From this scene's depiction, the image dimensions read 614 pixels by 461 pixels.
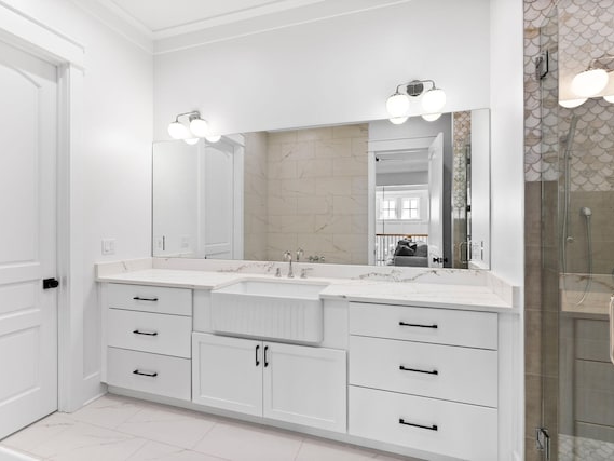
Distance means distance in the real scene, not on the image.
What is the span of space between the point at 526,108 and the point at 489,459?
156cm

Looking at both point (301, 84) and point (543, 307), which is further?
point (301, 84)

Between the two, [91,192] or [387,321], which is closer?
[387,321]

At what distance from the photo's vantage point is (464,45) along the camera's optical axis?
2.02 metres

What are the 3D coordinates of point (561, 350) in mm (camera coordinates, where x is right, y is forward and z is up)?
(1008, 1307, -474)

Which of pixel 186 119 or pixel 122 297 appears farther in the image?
pixel 186 119

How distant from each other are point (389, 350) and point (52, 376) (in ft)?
6.66

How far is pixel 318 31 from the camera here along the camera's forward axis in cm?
231

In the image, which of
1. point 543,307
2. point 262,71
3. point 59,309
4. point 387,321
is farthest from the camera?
point 262,71

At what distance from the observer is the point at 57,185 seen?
204cm

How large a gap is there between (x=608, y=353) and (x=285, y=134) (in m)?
2.08

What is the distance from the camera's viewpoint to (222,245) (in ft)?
8.48

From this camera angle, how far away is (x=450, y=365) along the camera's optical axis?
1555mm

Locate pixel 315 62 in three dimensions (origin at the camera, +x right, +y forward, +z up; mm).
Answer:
(61, 2324, 1184)

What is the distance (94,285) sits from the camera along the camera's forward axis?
224 centimetres

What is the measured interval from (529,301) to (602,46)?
0.97 metres

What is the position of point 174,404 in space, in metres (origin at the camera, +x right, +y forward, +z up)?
(-0.85, 2.12, -1.11)

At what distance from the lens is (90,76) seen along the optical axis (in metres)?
2.19

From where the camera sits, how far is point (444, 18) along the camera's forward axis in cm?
206

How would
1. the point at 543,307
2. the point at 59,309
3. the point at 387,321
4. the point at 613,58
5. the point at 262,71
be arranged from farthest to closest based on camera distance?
the point at 262,71 > the point at 59,309 > the point at 387,321 > the point at 543,307 > the point at 613,58

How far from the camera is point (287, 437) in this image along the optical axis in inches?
71.9

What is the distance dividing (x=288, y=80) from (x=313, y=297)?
1.55m

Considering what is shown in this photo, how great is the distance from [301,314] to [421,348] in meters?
0.61
